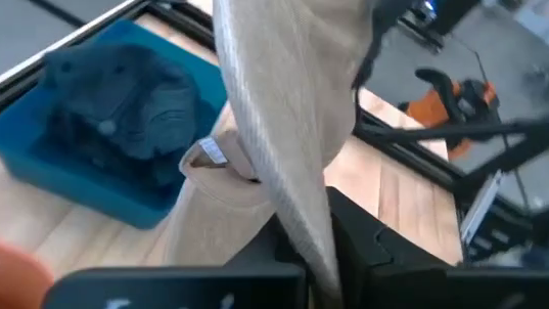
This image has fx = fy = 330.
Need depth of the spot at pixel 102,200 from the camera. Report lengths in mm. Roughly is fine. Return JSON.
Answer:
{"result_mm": 347}
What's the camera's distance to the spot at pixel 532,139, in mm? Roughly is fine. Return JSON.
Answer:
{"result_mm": 576}
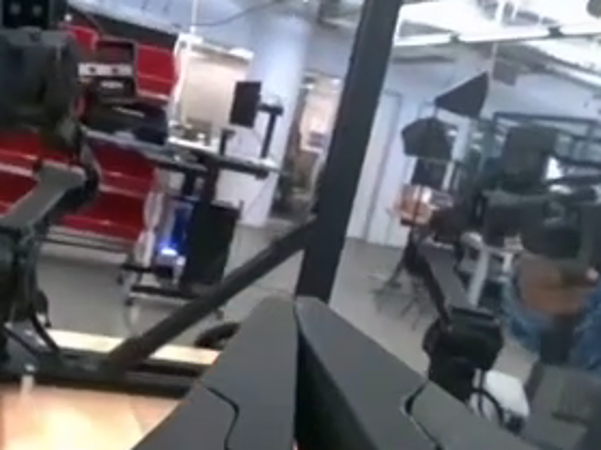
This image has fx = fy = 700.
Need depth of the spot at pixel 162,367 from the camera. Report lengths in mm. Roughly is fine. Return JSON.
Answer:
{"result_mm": 827}
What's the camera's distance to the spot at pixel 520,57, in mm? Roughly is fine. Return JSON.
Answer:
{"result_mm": 4937}
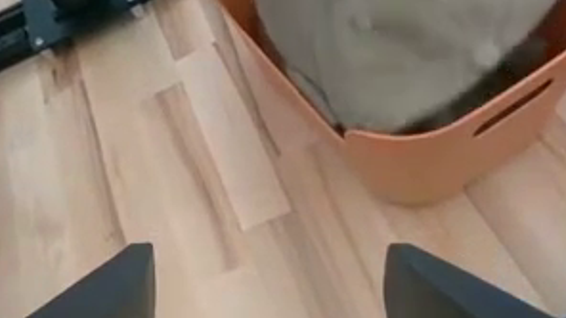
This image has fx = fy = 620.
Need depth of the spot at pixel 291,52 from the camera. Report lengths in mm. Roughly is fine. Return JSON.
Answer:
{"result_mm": 459}
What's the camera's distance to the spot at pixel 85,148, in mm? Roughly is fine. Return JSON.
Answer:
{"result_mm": 568}
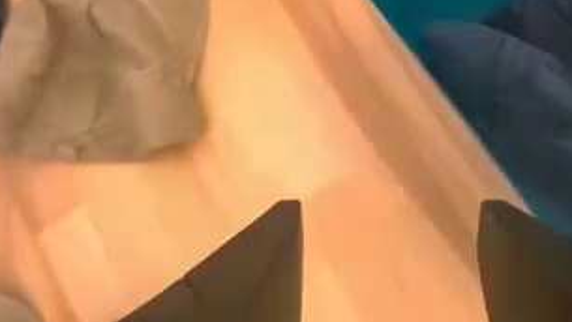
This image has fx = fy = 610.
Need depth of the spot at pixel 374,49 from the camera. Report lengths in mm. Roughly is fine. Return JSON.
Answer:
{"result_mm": 410}
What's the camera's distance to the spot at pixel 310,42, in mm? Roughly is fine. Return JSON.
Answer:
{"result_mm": 423}
